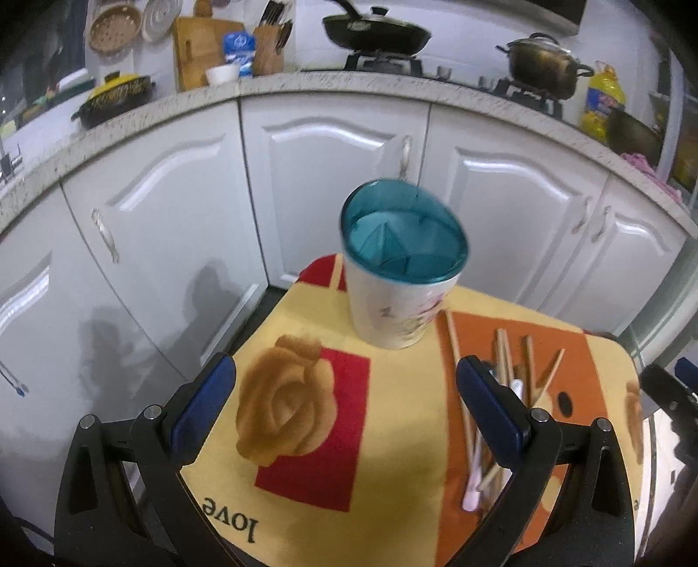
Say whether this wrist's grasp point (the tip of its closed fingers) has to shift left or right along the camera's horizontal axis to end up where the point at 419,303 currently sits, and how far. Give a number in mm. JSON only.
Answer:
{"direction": "right", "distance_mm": 66}

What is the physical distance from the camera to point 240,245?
73.5 cm

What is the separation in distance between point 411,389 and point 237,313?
26.47 inches

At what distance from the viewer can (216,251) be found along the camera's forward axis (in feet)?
2.056

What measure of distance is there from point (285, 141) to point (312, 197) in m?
0.165

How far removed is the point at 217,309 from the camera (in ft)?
2.260

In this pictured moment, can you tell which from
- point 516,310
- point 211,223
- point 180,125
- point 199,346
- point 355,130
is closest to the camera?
point 516,310

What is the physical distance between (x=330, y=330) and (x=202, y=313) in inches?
18.51

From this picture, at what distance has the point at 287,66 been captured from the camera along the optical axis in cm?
85.3

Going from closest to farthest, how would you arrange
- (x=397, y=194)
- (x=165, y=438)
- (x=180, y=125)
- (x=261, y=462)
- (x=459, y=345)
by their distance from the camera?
(x=165, y=438), (x=261, y=462), (x=397, y=194), (x=459, y=345), (x=180, y=125)

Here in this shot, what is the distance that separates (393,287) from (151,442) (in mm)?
203

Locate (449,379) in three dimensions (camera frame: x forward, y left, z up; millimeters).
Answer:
(262, -112, -101)

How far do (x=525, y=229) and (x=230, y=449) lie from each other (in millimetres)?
710

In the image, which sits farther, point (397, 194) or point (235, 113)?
point (235, 113)

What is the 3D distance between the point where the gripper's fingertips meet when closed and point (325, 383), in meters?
0.144

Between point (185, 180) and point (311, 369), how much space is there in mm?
458

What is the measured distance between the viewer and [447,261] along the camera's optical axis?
0.857 feet

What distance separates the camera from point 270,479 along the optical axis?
18.3 centimetres

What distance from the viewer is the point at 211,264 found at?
61.9 cm

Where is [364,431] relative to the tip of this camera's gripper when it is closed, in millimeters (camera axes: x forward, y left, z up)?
(92, -18, -100)

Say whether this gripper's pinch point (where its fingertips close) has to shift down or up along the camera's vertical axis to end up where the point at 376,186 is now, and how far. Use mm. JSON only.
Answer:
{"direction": "up", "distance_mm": 136}

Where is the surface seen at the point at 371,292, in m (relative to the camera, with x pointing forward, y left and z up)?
(0.242, -0.024, -0.007)

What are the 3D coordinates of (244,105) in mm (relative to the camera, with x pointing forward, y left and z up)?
(514, 244, 437)

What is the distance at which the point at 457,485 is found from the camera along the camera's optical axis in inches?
7.05

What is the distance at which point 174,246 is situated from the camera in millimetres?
475

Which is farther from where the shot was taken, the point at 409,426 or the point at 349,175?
the point at 349,175

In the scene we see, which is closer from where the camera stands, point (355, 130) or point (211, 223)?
point (355, 130)
